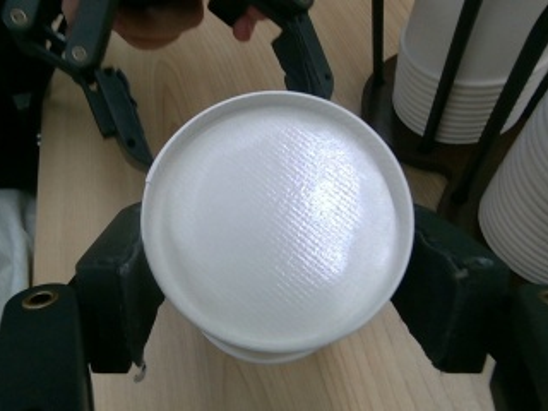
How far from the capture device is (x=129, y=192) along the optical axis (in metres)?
0.28

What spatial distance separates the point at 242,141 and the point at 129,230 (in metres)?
0.03

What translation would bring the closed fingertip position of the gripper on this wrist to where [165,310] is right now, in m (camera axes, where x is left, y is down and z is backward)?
(0.066, 0.059, -0.112)

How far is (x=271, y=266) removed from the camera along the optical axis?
0.07 meters

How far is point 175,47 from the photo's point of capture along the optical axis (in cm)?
35.3

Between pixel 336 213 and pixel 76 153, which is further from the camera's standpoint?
pixel 76 153

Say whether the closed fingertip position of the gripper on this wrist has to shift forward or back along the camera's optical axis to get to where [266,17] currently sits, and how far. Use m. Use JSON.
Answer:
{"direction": "forward", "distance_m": 0.061}

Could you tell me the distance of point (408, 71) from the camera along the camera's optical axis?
0.22 m

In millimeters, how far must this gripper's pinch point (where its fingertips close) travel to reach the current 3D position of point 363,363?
120

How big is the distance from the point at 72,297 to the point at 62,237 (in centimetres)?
23.7

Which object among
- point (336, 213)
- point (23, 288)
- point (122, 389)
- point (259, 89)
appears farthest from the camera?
point (259, 89)

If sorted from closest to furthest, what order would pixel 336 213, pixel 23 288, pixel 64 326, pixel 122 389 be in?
1. pixel 64 326
2. pixel 336 213
3. pixel 122 389
4. pixel 23 288

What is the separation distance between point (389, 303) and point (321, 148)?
149mm

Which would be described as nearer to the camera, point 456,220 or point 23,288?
point 456,220

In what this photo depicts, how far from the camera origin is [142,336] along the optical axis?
7.6 centimetres

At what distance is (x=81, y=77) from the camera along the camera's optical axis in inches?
5.18

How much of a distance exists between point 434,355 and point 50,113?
380mm

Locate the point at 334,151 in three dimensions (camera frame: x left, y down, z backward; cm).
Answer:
(-1.3, -1.2, -8.2)

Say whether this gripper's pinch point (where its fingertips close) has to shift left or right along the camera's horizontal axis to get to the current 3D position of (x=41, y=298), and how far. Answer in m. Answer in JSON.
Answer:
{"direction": "left", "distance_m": 0.042}

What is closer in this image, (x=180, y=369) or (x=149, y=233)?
(x=149, y=233)

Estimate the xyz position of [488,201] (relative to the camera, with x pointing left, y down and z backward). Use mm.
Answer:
(-108, -2, -198)

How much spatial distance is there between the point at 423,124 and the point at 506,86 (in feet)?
0.27

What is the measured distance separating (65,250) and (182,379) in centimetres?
13.2

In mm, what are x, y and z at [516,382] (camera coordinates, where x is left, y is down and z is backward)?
(-41, 30, -66)

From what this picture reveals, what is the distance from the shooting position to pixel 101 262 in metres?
0.07

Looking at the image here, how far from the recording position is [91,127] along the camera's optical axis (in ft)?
1.05

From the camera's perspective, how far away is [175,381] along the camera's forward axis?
0.668ft
